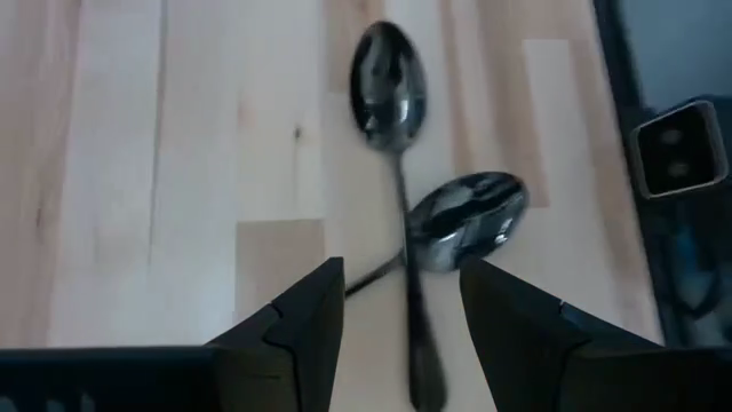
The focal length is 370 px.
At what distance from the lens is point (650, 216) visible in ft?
0.694

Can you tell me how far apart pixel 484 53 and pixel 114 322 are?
25.1 cm

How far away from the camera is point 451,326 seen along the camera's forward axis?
0.192 meters

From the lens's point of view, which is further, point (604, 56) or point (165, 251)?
point (604, 56)

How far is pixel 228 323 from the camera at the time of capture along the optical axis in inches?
7.20

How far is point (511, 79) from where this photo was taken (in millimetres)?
225

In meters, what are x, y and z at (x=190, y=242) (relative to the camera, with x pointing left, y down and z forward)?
(0.092, 0.016, 0.189)

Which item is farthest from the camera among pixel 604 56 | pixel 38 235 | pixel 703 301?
pixel 604 56

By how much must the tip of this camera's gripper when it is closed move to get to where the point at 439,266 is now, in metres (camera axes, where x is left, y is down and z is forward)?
(-0.026, 0.010, 0.082)

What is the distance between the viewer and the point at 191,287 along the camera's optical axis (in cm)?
18.5

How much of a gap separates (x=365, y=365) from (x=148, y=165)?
6.05 inches

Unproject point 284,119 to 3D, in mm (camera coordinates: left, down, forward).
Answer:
(48, -51, 207)

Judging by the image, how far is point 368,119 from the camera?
0.194 m

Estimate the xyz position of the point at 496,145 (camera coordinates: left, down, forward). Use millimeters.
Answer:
(-74, -38, 215)

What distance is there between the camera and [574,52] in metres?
0.233

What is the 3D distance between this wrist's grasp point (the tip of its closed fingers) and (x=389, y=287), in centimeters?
8.7

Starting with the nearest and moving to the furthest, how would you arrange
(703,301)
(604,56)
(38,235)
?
1. (38,235)
2. (703,301)
3. (604,56)

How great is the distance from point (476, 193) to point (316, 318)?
0.447 feet

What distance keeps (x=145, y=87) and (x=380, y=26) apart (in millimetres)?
133

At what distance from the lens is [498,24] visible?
23.2cm

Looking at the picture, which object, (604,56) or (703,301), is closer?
(703,301)

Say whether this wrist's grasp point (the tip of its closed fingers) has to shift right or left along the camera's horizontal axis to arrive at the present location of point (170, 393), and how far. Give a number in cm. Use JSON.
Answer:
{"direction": "left", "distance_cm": 3.0}

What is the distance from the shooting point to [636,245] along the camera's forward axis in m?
0.211

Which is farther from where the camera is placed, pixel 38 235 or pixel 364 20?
pixel 364 20

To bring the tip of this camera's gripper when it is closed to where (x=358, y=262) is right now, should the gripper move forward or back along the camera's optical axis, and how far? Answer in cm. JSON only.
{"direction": "forward", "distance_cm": 8.5}

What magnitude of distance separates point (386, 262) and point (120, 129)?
0.159 meters

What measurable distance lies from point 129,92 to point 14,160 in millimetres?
66
